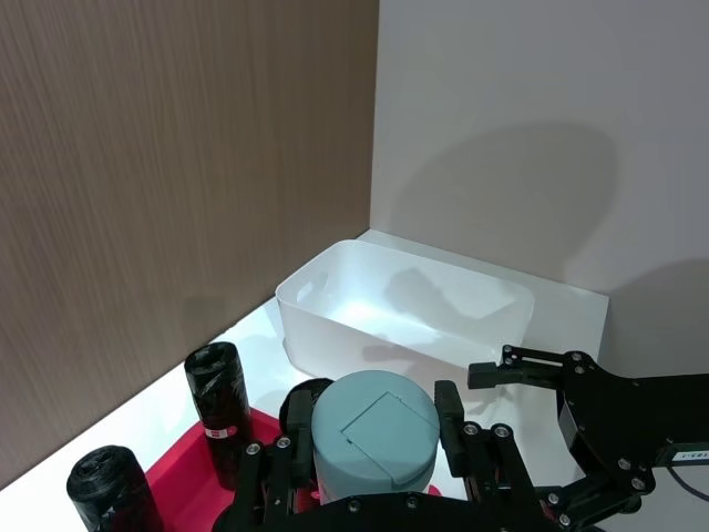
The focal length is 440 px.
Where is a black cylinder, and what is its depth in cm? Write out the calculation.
Pixel: (213, 368)
Opposite edges: (201, 422), (248, 409)
Apparent span = sqrt((248 - 201)**2 + (422 - 409)**2) = 49 px
True span ~ 4.5 cm
Depth = focal length * true span / apparent span = 440 * 4.5 / 49 = 40.4 cm
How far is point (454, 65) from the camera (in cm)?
74.2
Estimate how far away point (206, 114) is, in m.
0.53
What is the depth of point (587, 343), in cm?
65.8
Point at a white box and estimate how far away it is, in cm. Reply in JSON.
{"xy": [368, 305], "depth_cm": 71.5}
